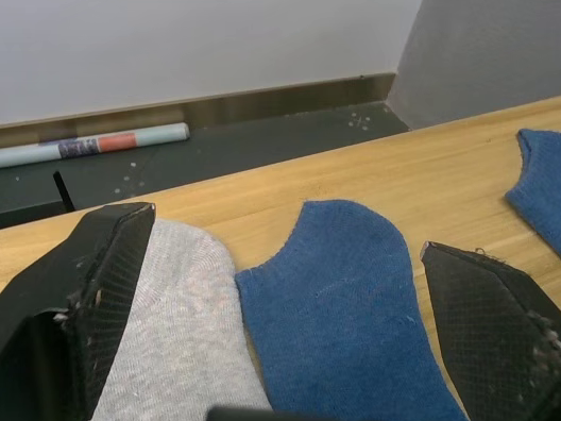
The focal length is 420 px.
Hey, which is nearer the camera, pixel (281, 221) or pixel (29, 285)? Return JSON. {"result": "pixel (29, 285)"}
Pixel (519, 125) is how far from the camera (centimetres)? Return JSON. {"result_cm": 30.8}
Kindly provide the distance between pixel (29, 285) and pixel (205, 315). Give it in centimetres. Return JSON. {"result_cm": 16.0}
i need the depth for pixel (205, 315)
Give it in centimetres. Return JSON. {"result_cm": 21.6}
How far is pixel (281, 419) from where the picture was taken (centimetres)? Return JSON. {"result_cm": 4.9}
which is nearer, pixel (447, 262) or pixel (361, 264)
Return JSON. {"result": "pixel (447, 262)"}
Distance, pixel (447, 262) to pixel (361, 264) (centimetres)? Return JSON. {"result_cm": 13.4}
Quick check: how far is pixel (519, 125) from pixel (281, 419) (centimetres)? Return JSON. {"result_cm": 32.3}
